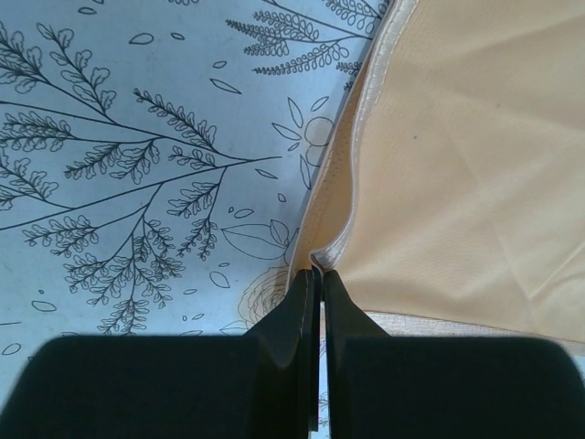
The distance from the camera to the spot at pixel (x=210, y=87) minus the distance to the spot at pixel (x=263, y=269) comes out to -3.6 centimeters.
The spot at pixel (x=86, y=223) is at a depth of 12.6 centimeters.
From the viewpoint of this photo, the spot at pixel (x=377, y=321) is 18.3 centimeters away.
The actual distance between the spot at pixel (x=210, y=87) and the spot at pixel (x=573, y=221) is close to 18.4 centimeters.
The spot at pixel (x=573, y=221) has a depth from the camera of 18.6 centimeters.
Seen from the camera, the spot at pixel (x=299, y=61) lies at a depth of 11.8 centimeters.
